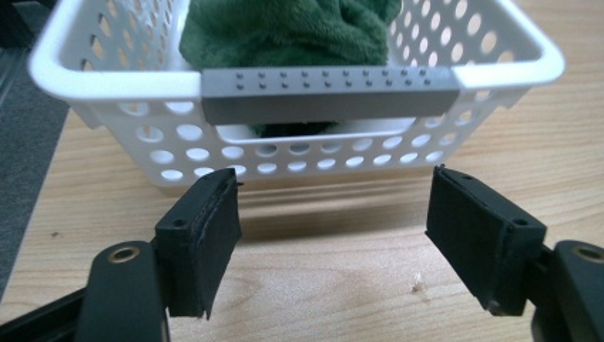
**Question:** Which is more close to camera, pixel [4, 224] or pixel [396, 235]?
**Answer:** Pixel [396, 235].

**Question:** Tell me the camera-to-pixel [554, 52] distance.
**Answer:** About 0.111 m.

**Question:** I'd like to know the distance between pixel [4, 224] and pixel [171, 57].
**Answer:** About 0.833 m.

